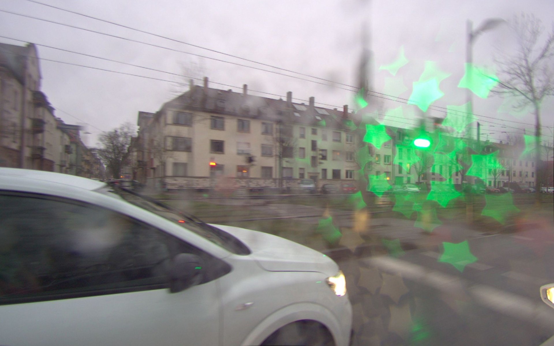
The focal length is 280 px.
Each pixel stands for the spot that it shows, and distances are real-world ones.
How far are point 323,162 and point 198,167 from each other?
20.7m

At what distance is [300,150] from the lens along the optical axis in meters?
45.4

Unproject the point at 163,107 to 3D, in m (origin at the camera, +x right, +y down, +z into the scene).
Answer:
(-14.89, -8.28, 36.47)

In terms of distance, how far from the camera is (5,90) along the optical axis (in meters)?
28.5

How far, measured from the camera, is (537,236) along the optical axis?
7576 millimetres

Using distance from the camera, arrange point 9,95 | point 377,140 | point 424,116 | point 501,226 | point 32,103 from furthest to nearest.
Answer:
point 377,140
point 32,103
point 9,95
point 501,226
point 424,116

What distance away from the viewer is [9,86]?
95.4 feet

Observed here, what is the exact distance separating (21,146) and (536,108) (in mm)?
46023

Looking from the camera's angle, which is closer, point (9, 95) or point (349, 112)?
point (349, 112)

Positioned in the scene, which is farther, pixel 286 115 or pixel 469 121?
pixel 469 121

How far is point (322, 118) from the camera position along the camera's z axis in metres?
49.5

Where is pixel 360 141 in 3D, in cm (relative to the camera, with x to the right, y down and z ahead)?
(195, -79, 684)

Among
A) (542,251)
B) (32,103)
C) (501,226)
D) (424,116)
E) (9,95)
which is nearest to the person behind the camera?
(542,251)

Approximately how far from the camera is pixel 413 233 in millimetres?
7768

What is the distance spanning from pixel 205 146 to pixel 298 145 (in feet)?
48.9

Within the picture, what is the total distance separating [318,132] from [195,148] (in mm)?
20414

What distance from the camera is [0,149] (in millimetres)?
27387

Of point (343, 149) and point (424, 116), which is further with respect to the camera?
point (343, 149)

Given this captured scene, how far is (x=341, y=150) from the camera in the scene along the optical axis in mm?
49625

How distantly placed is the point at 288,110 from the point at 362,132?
8.37ft

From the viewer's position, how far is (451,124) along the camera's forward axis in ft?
95.0

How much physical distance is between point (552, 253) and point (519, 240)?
1278 millimetres

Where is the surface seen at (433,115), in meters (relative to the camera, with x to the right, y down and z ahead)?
(4.23, -1.57, 7.80)
